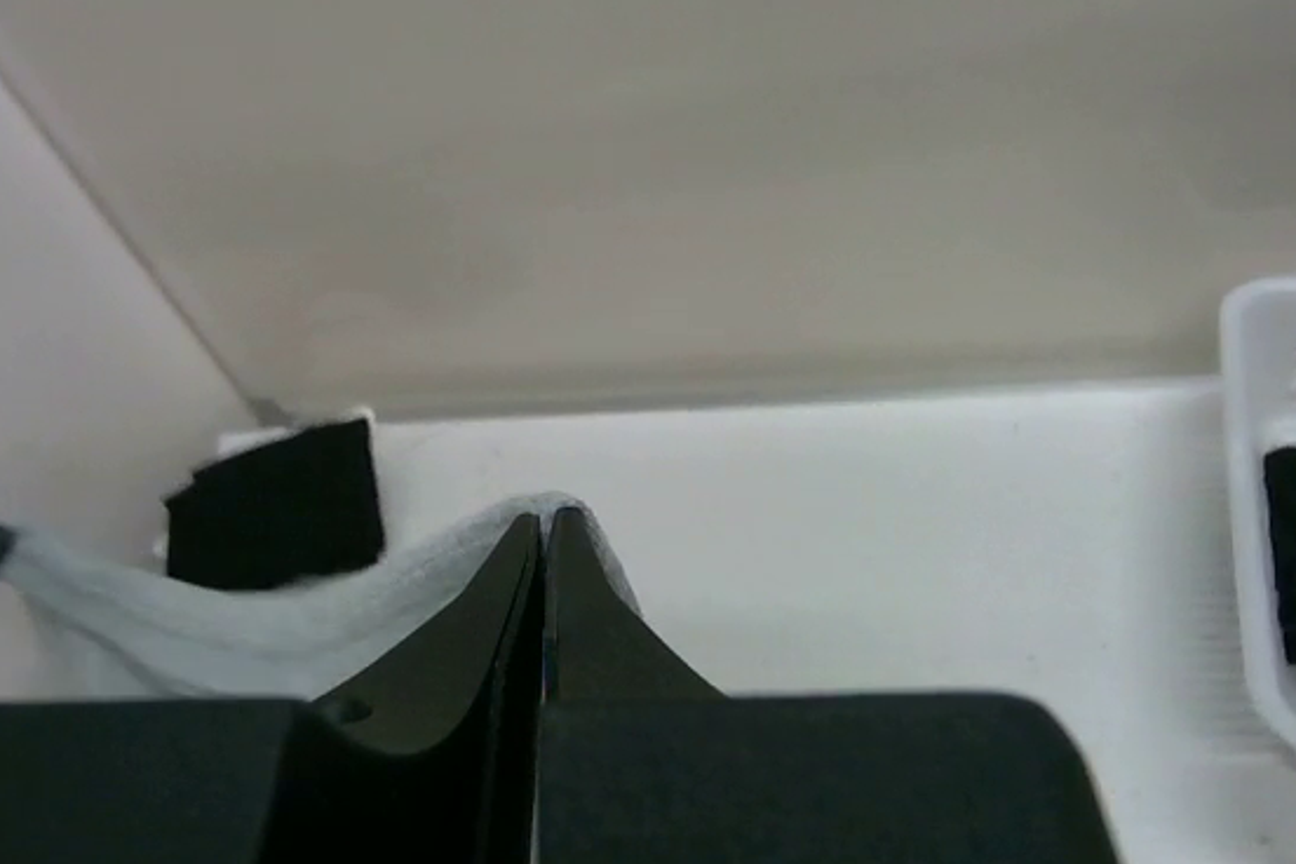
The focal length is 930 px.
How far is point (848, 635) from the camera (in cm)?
64.7
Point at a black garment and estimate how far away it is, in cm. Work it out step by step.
Pixel: (285, 510)
Endpoints: (169, 532), (376, 490)
Apparent size = √((376 - 169)² + (532 - 490)²) = 211 px
Real size ≈ 19.9 cm
Depth = focal length × real size / apparent size = 930 × 19.9 / 211 = 87.7 cm
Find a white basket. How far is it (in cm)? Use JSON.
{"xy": [1271, 315], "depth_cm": 60.6}
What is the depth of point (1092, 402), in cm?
71.6
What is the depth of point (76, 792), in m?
0.03
